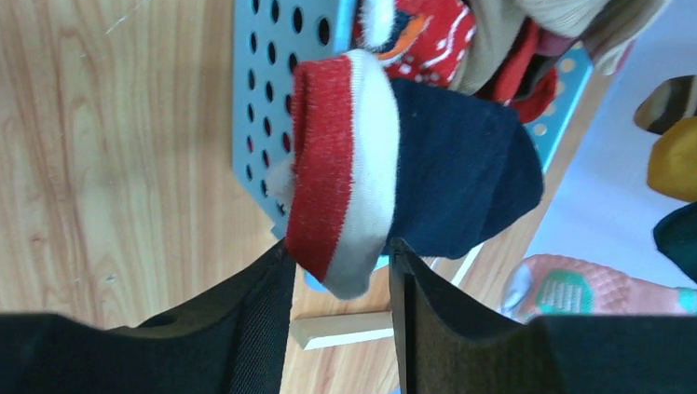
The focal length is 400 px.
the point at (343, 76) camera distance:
10.2 centimetres
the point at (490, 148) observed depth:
18.4 centimetres
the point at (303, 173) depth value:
11.1 centimetres
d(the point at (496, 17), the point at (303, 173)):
10.2 centimetres
